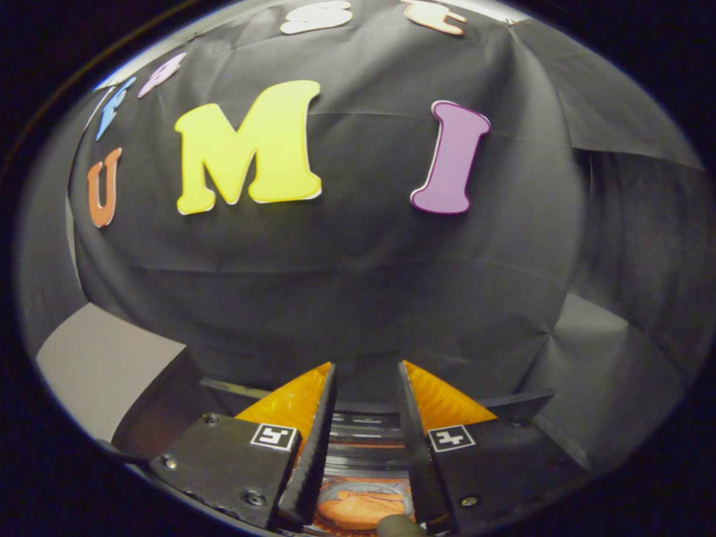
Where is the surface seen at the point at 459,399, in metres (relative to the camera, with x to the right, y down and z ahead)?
(0.048, 0.072, 0.091)

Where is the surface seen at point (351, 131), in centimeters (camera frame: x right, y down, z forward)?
(-1.7, -30.8, 39.9)

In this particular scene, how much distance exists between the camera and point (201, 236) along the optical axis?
0.49 meters

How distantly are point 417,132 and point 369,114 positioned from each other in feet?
0.34

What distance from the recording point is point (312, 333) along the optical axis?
23.51 inches

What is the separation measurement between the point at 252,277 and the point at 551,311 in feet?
2.39

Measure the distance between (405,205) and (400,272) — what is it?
0.17m

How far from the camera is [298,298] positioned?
1.838 ft

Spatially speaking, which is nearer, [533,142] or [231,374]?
[533,142]

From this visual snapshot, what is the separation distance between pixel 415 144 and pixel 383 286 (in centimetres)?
36.6

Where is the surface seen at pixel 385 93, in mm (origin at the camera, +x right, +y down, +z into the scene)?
(48, -409, 356)

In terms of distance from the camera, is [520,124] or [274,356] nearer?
[520,124]

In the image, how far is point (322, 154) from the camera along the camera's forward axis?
1.376ft

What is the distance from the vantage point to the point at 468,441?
53mm

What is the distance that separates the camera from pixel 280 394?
99 mm

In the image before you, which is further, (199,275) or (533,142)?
(199,275)

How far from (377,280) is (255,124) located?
0.49m

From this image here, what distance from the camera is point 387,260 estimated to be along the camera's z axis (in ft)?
1.73

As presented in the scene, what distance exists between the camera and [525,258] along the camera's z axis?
445 mm

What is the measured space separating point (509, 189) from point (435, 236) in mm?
213

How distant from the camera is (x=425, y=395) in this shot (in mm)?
99
